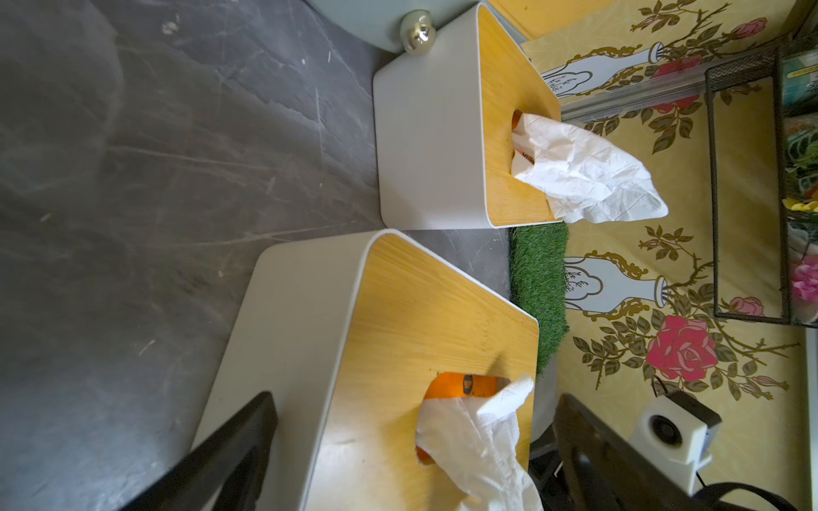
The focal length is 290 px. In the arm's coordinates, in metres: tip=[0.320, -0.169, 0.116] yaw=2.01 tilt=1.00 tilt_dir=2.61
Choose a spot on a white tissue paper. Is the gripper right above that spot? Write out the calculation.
White tissue paper: pixel (594, 182)
Going straight down, the gripper lands at: (381, 396)
Gap right in the image ≈ 0.177 m
Gap up in the image ≈ 0.099 m
Image right, in the arm's axes = (cos(yaw), sin(yaw)) = (cos(2.01), sin(2.01)) = (-0.425, 0.905)
Image up, in the arm's axes = (-sin(yaw), cos(yaw)) = (-0.905, -0.425)
Move = gap right × image right + gap up × image up = 0.177 × (-0.425, 0.905) + 0.099 × (-0.905, -0.425) = (-0.165, 0.118) m
New position = tip + move = (0.320, -0.169) + (-0.165, 0.118) = (0.155, -0.051) m
Length of the move = √((-0.165)² + 0.118²) = 0.203 m
Lined up (within 0.02 m)? 0.203 ≥ 0.02, so no
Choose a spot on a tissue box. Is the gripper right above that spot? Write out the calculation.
Tissue box: pixel (450, 94)
Going straight down, the gripper lands at: (381, 396)
Gap right in the image ≈ 0.079 m
Gap up in the image ≈ 0.143 m
Image right, in the arm's axes = (cos(yaw), sin(yaw)) = (cos(2.01), sin(2.01)) = (-0.425, 0.905)
Image up, in the arm's axes = (-sin(yaw), cos(yaw)) = (-0.905, -0.425)
Move = gap right × image right + gap up × image up = 0.079 × (-0.425, 0.905) + 0.143 × (-0.905, -0.425) = (-0.163, 0.011) m
New position = tip + move = (0.320, -0.169) + (-0.163, 0.011) = (0.157, -0.158) m
Length of the move = √((-0.163)² + 0.011²) = 0.163 m
Lined up (within 0.02 m)? 0.163 ≥ 0.02, so no
